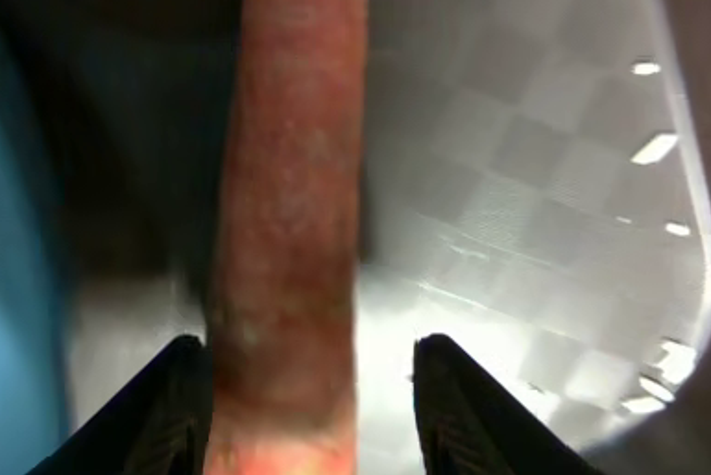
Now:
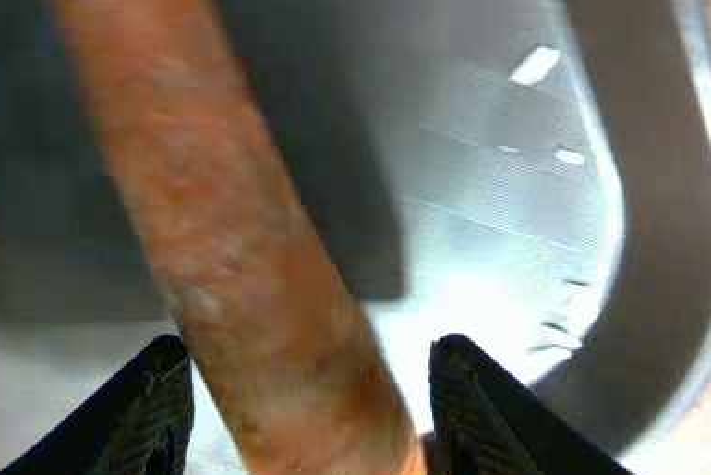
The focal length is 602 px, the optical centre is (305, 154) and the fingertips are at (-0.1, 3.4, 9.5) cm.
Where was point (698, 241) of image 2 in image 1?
out of view
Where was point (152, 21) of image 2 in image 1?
[314, 98]
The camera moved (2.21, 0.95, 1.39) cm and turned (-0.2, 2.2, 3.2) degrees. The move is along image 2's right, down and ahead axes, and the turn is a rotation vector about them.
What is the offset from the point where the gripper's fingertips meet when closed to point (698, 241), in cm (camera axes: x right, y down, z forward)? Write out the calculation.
Same point in image 1: out of view, so can't triangulate
Depth by eye ≈ 9.8 cm
Right of the camera = (x - centre x) * depth / focal length = (698 - 305) * 9.8 / 602 = 6.4 cm
Down from the camera = (y - centre y) * depth / focal length = (241 - 154) * 9.8 / 602 = 1.4 cm
From the fingertips = (right, down, depth) - fingertips = (6.4, 1.4, 9.8) - (-0.1, 3.4, 9.5) = (6.5, -2.0, 0.3) cm
Is that point where the fingertips would close? no
